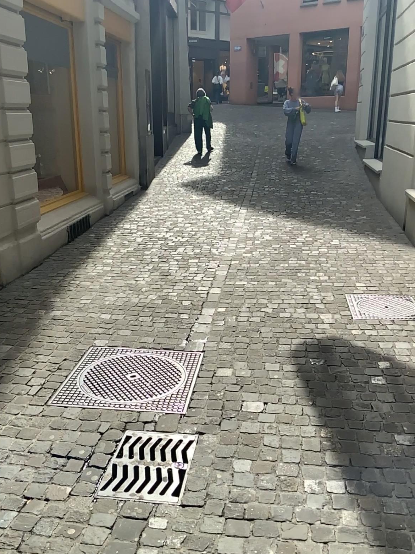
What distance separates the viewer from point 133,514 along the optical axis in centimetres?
235

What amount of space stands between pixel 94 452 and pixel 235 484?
28.3 inches

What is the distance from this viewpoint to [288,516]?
231 cm

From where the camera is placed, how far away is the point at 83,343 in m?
3.98

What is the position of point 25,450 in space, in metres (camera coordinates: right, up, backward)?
(-0.89, -0.85, -2.76)

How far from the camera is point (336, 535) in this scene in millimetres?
2196

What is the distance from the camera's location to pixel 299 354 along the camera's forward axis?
381 centimetres

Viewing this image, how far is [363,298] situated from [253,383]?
65.9 inches

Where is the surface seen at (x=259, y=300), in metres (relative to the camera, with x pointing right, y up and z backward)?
(0.44, -0.20, -4.77)

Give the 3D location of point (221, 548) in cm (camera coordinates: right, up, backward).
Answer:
(5, -103, -214)

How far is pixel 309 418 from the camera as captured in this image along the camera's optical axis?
304cm

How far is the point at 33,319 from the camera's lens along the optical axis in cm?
438

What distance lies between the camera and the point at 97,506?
239 centimetres

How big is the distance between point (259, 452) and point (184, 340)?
1455mm

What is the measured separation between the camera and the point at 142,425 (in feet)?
9.83
